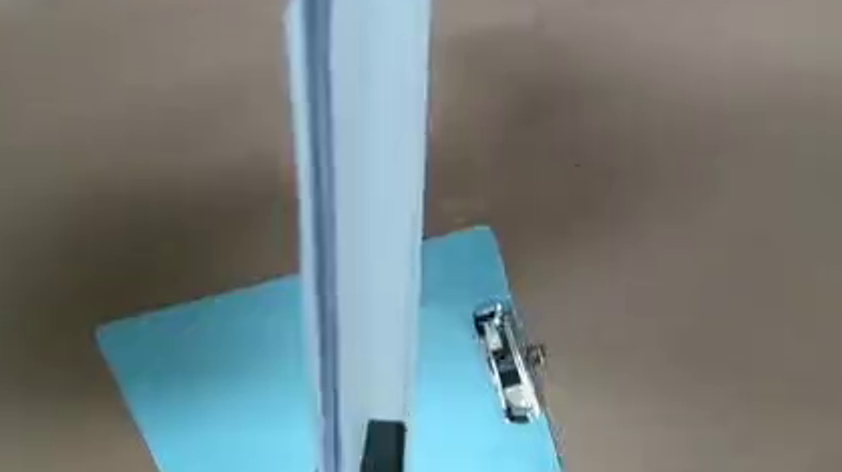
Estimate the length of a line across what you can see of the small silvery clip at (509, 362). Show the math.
True span: about 4.2 cm
Endpoints: (491, 369), (544, 350)
Span in pixels = sqrt((544 - 491)^2 + (369 - 350)^2) = 56 px
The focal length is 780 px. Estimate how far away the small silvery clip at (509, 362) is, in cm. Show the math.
Depth = focal length * true span / span in pixels = 780 * 4.2 / 56 = 58.5 cm
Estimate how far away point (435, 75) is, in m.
0.513
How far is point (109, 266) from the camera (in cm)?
56.8
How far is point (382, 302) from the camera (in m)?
0.168
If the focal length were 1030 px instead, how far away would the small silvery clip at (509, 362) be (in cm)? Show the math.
Depth = focal length * true span / span in pixels = 1030 * 4.2 / 56 = 77.2 cm
